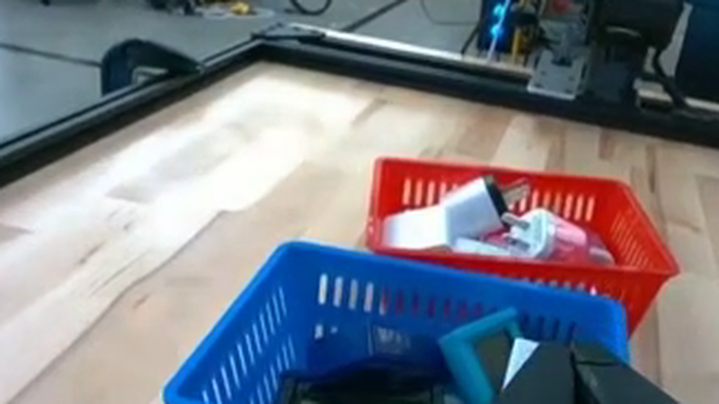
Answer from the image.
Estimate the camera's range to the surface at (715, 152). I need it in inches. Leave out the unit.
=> 25.7
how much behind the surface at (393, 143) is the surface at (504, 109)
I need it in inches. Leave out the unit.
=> 3.9
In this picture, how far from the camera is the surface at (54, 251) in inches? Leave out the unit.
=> 16.6
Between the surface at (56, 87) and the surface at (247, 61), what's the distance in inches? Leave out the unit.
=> 99.4
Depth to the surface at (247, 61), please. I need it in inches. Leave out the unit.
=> 30.1
